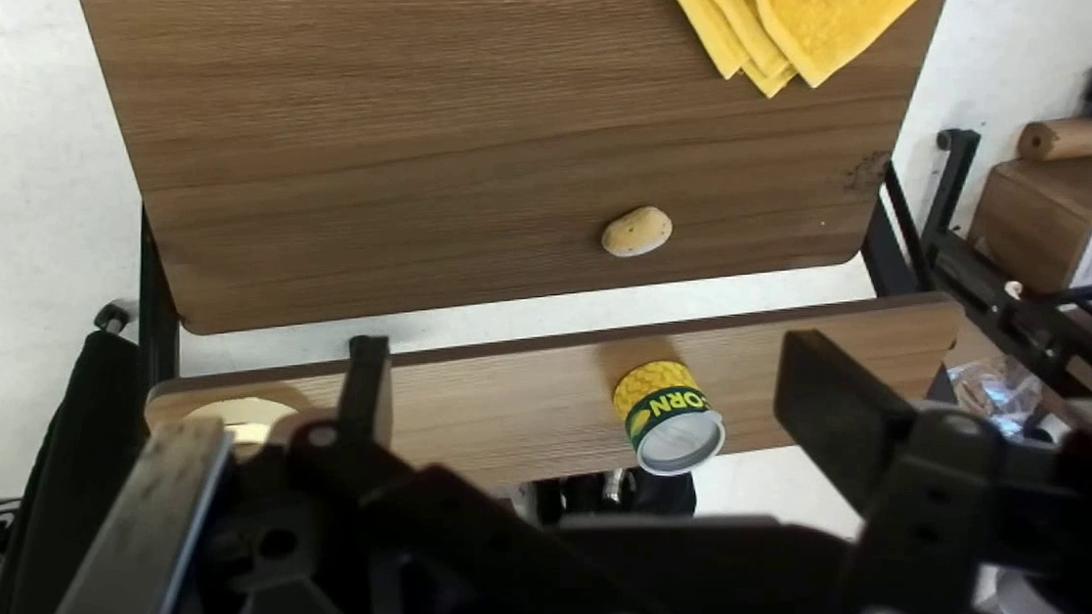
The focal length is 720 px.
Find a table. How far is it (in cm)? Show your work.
Position in the image: (427, 126)
Edges: (123, 132), (897, 132)
Span in pixels = 897 - 123 = 774 px
Real span ≈ 63.4 cm
Distance from the camera = focal length * real span / span in pixels = 720 * 63.4 / 774 = 59.0 cm
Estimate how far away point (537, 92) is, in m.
0.56
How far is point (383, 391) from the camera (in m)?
0.14
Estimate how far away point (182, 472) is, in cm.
10.2
